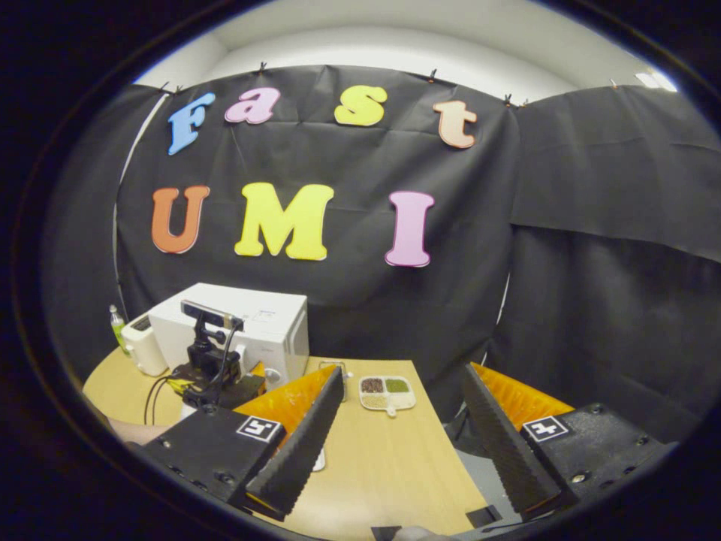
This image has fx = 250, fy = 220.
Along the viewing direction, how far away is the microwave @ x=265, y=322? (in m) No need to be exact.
0.57 metres

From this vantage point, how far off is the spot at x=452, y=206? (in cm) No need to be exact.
84 centimetres

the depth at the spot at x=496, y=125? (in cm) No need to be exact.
75 centimetres

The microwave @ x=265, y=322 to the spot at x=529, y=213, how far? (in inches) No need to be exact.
40 inches

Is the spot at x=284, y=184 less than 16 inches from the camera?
No

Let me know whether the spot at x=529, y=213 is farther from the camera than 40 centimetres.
Yes

